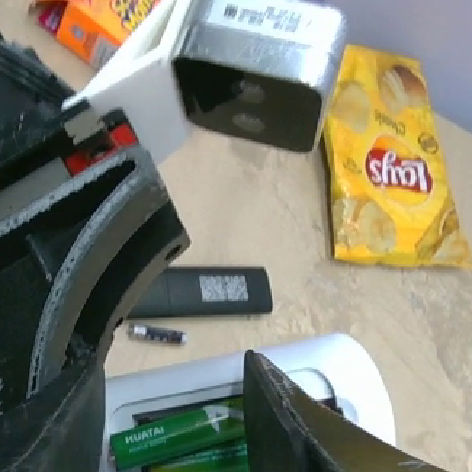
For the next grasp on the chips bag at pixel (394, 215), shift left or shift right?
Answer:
right
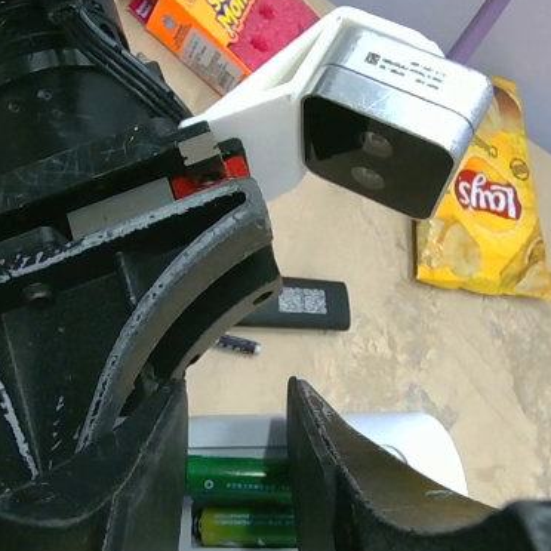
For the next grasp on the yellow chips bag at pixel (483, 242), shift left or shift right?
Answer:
right
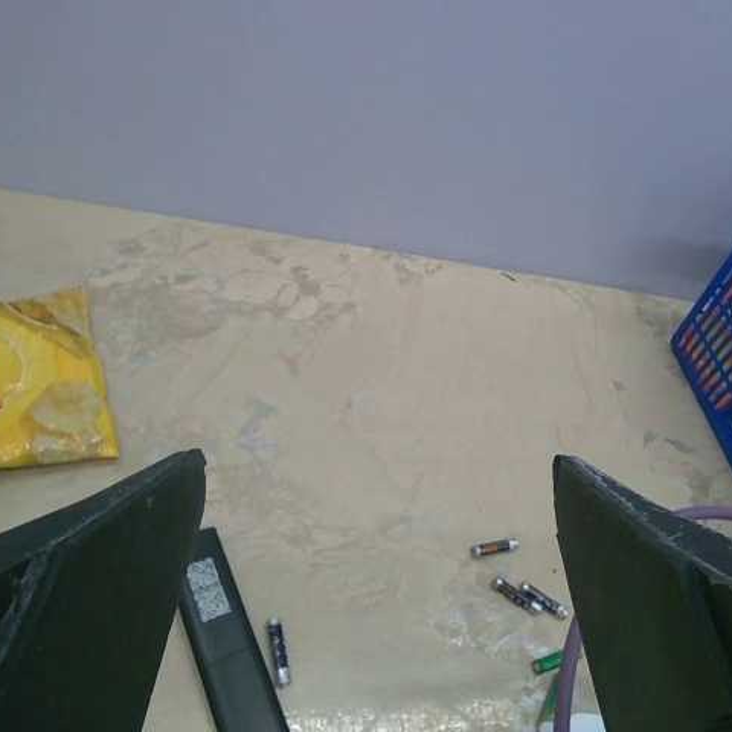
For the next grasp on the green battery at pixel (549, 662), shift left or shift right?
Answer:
right
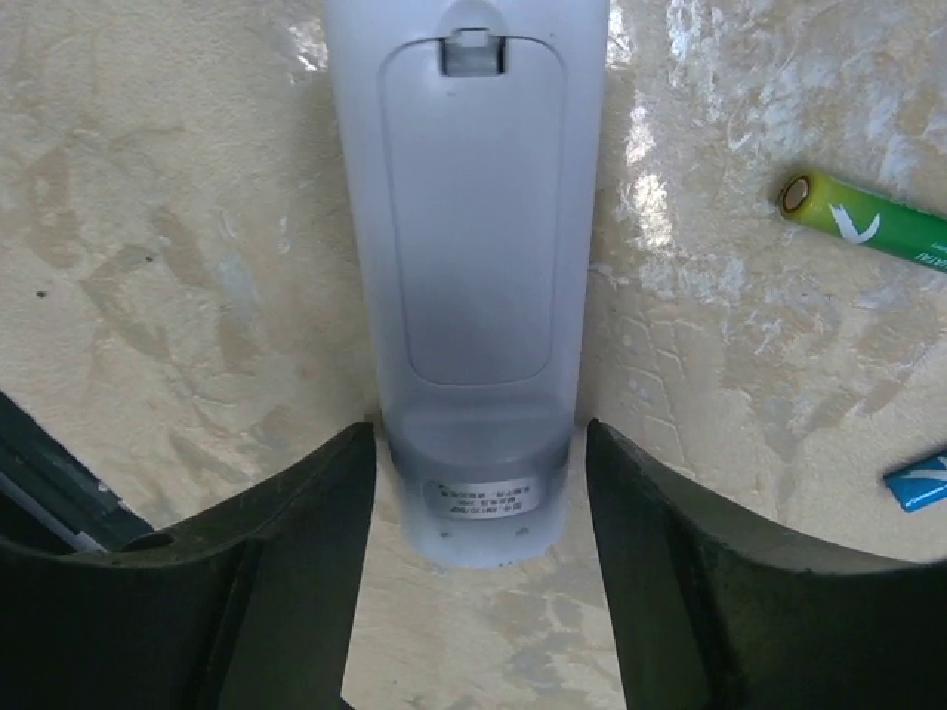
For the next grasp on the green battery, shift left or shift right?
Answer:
right
